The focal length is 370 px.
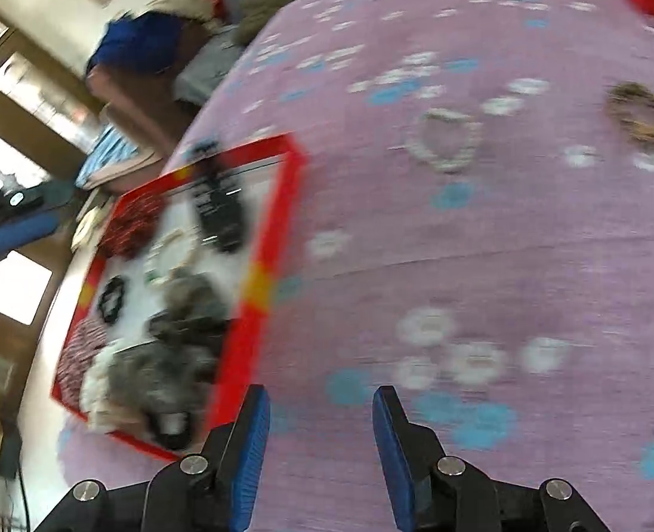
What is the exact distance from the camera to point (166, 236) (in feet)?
1.112

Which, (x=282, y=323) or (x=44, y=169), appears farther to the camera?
(x=44, y=169)

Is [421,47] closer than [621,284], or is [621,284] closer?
[621,284]

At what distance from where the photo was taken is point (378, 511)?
15.1 centimetres

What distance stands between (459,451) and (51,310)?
3.630 m

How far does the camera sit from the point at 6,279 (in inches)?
92.70

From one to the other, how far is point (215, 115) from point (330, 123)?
8.96 inches

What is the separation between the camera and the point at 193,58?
159.8cm

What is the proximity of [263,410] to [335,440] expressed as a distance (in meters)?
0.096

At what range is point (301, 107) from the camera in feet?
1.182

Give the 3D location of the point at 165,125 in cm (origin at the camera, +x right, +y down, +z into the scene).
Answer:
(-81.9, -74.1, 166.1)

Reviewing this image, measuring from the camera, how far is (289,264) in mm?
261

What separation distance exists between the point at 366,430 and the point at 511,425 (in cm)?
7.5

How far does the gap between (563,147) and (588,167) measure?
0.023 meters

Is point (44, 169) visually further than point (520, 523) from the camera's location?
Yes

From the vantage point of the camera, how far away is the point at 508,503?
0.200ft

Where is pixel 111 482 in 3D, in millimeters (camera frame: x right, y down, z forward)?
(-191, 186, 240)

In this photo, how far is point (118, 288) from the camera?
35.4 centimetres

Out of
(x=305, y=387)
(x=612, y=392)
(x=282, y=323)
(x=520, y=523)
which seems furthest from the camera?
(x=282, y=323)

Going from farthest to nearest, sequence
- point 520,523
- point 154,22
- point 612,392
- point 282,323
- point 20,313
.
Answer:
point 20,313 > point 154,22 > point 282,323 > point 612,392 > point 520,523

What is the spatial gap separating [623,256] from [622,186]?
0.049 metres

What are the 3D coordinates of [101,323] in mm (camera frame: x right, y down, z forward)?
(-245, 58, 342)

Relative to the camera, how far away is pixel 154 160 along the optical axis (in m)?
1.940
